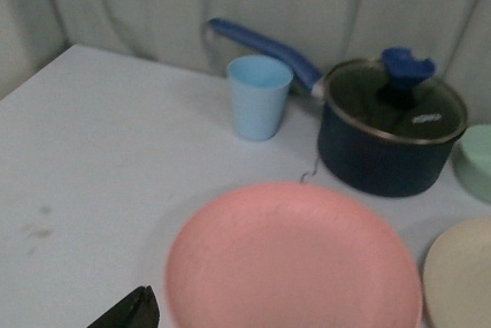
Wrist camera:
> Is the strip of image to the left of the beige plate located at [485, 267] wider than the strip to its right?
Yes.
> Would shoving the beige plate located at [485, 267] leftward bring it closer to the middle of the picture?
Yes.
